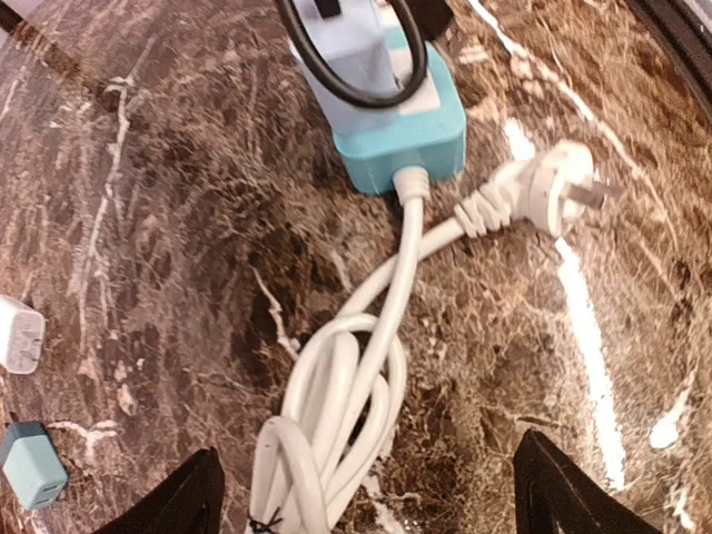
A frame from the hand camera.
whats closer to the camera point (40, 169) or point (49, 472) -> point (49, 472)
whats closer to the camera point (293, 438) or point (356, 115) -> point (293, 438)
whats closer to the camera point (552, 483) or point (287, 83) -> point (552, 483)
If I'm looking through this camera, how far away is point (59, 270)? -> 19.8 centimetres
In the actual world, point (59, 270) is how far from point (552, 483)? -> 27.0 centimetres
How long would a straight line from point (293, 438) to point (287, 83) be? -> 16.7 centimetres
